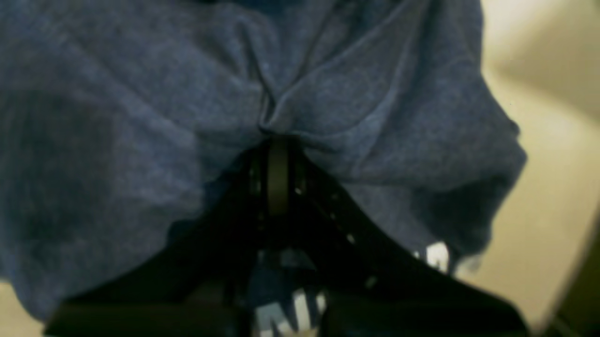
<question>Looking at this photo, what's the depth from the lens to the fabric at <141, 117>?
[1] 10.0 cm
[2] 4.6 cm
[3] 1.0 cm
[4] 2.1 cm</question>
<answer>[1] 10.0 cm</answer>
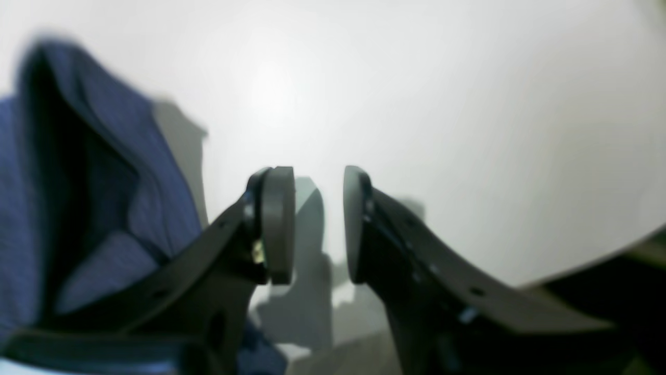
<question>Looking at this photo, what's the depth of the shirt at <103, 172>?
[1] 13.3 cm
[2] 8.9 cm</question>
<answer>[1] 13.3 cm</answer>
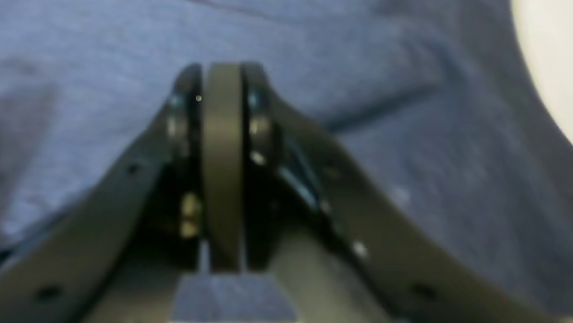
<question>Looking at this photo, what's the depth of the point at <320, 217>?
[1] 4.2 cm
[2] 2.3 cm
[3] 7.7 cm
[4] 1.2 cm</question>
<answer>[3] 7.7 cm</answer>
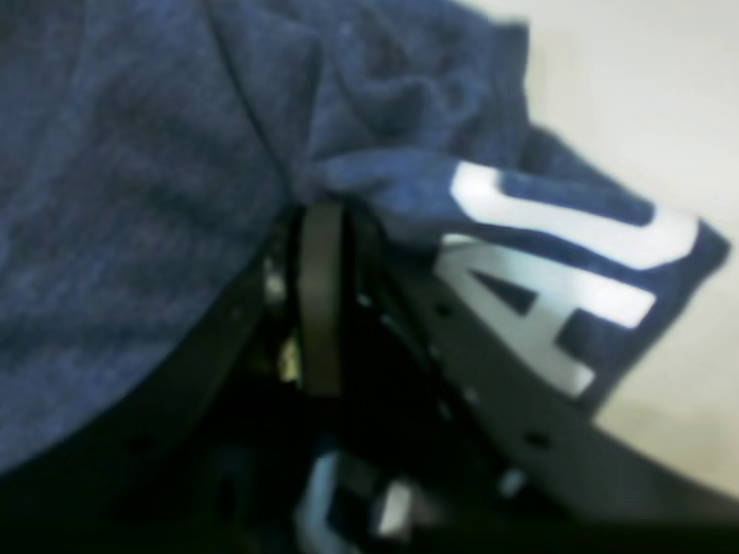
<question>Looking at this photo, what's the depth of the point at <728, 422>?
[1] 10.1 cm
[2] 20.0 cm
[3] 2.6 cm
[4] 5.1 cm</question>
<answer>[1] 10.1 cm</answer>
